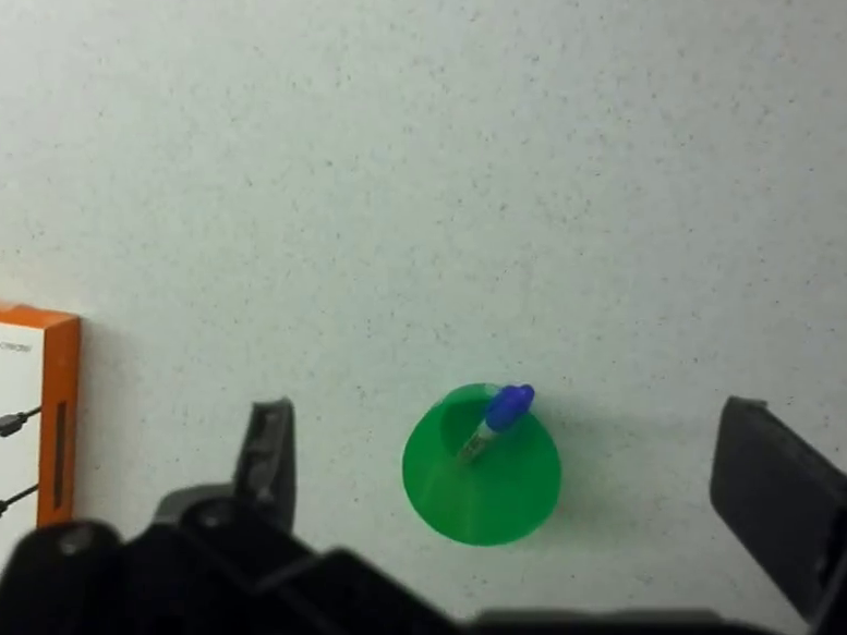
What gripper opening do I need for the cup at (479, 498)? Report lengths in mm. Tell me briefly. Width-wise, the cup at (479, 498) comes in at 78 mm.
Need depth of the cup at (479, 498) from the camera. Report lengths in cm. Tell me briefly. The cup at (479, 498) has a depth from the camera of 39.4 cm.
